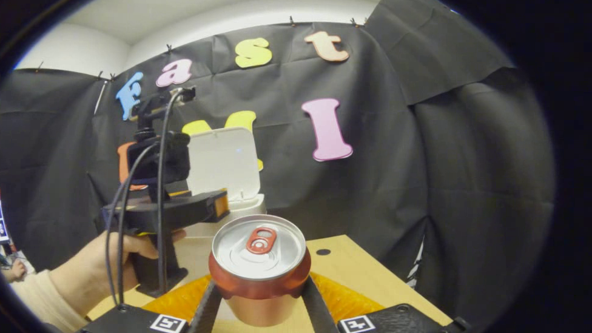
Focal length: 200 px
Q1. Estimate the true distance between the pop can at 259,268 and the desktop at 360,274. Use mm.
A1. 499 mm

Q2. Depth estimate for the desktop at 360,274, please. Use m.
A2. 0.447 m

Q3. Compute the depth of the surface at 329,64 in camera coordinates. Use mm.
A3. 820 mm

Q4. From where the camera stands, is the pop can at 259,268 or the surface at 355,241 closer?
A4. the pop can at 259,268

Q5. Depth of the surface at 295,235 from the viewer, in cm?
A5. 11.1 cm

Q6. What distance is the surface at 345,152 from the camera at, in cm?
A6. 76.1 cm

